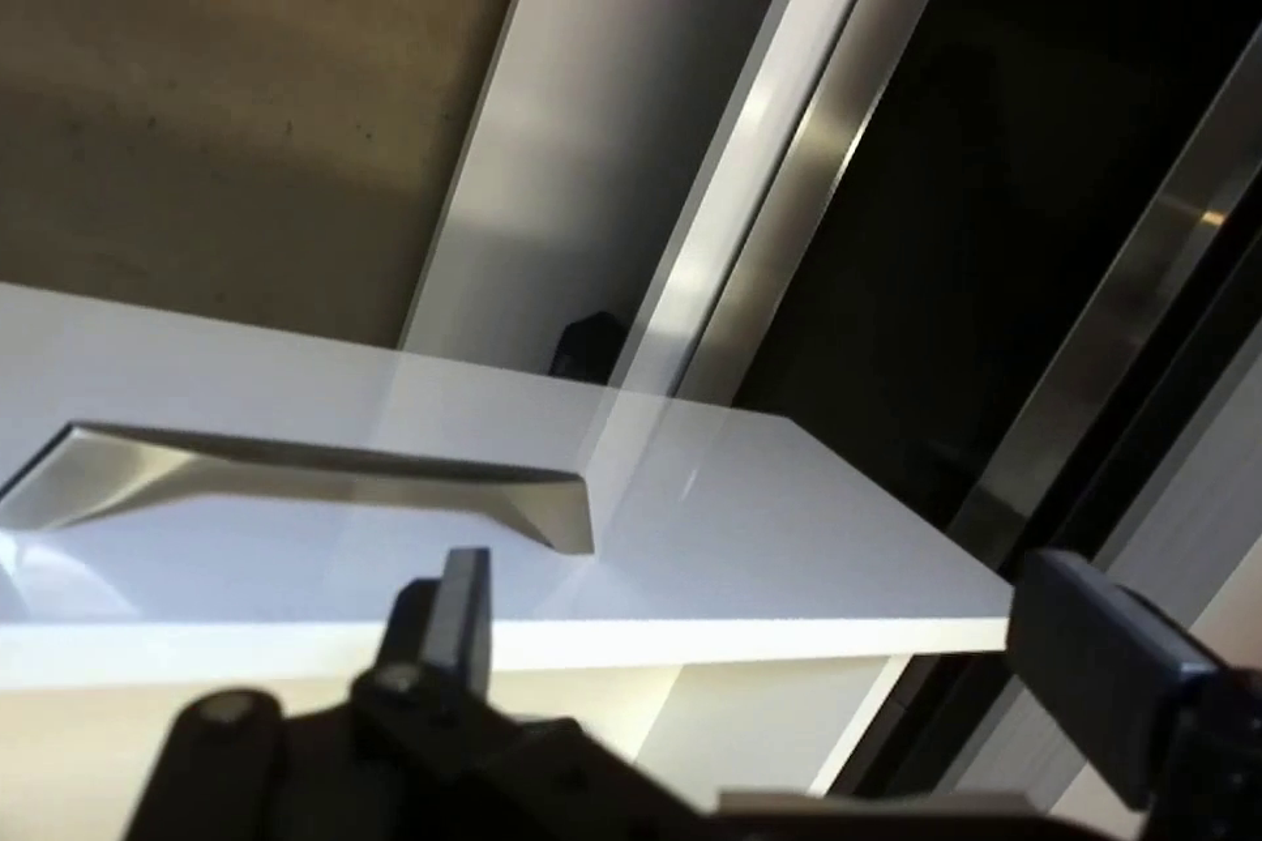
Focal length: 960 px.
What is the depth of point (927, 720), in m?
0.537
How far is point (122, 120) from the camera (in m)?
0.963
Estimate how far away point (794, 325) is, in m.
0.644
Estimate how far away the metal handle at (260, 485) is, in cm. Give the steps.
Actual size ≈ 15.8 cm
Endpoints: (14, 475), (586, 499)
Size in the image = sqrt((586 - 14)^2 + (499 - 475)^2) = 573 px
Distance from the camera = focal length * actual size / size in the image = 960 * 15.8 / 573 = 26.5 cm
